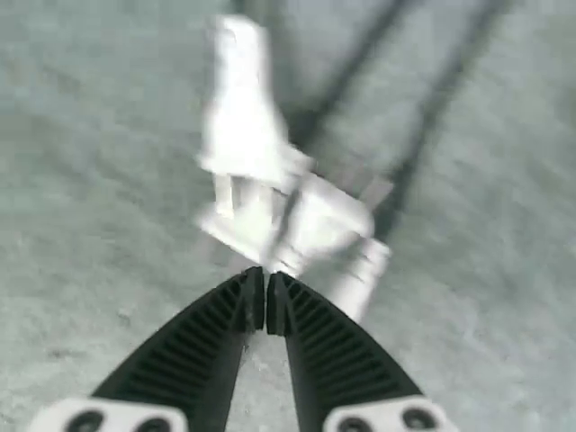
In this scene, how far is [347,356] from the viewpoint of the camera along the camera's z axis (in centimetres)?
9.3

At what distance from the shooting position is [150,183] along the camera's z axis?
0.14m

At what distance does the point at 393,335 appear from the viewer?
167mm

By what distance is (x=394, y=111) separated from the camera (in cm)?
13.1

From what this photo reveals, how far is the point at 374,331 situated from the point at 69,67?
143 millimetres

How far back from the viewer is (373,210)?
145 mm

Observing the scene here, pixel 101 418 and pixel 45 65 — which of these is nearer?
pixel 101 418

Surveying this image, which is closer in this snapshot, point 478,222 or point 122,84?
point 122,84

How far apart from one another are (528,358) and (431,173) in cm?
9.5

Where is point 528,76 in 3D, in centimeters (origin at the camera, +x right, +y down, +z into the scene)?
(7.3, -4.4, 12.8)

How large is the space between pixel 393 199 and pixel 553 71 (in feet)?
0.21

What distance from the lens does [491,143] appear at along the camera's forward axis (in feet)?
0.45

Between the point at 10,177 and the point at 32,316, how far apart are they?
61mm

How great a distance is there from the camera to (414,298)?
160 millimetres

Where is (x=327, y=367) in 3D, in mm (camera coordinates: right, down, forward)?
(7, 34, 90)

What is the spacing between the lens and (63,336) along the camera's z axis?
170mm

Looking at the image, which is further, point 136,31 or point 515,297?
point 515,297
